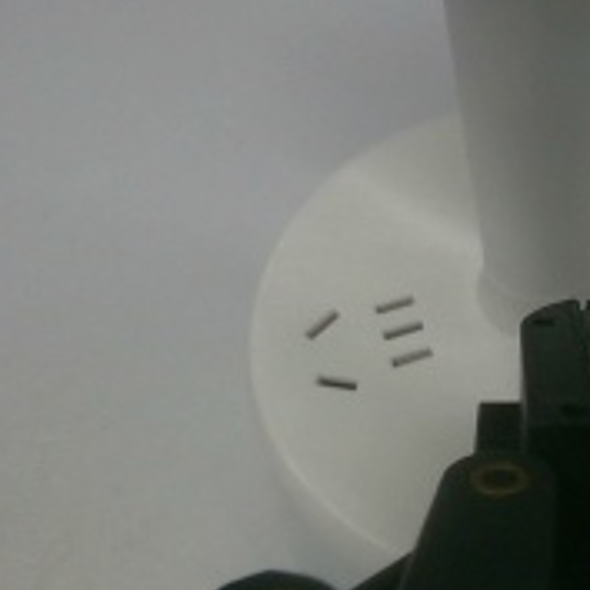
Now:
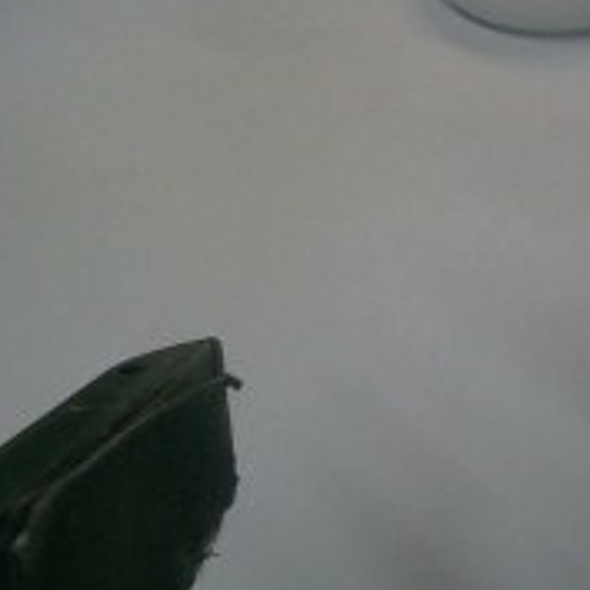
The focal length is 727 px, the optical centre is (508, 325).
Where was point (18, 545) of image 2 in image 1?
on the gripper
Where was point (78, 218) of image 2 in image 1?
out of view
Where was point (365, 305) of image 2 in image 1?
out of view
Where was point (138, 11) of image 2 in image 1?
out of view
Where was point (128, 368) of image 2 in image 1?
on the gripper
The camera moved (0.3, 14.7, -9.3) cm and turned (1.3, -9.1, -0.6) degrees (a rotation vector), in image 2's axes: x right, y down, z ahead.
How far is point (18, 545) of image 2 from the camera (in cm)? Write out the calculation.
Match in image 1: it moves with the camera, so can't triangulate
Estimated depth ≈ 5.6 cm
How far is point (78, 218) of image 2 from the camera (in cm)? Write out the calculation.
Match in image 1: out of view, so can't triangulate
Estimated depth ≈ 21.5 cm
